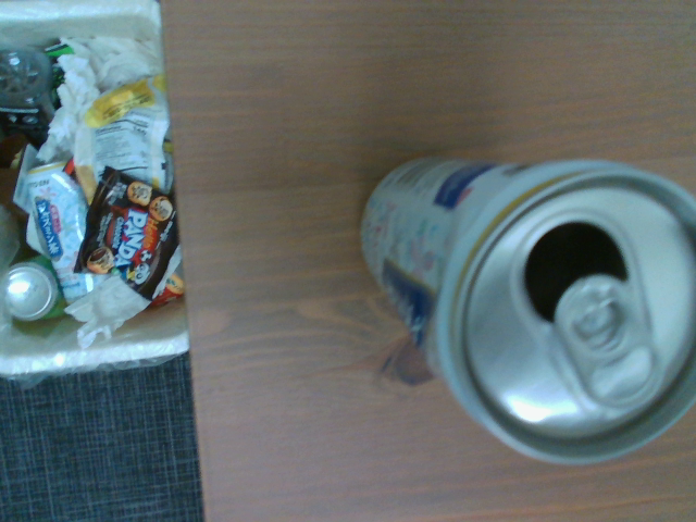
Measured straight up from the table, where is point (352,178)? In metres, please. 0.000 m
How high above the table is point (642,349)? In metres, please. 0.140 m
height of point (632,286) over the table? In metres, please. 0.138 m
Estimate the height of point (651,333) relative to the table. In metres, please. 0.138 m
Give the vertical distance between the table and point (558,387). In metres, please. 0.139 m
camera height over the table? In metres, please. 0.255 m
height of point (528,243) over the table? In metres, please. 0.137 m
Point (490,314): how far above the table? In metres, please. 0.136 m
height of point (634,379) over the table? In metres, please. 0.140 m
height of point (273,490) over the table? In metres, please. 0.000 m
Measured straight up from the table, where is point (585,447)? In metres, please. 0.138 m
